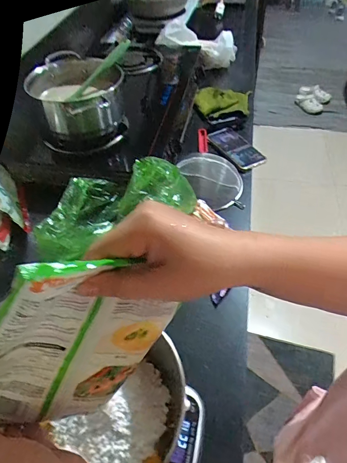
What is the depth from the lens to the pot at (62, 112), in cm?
80.6
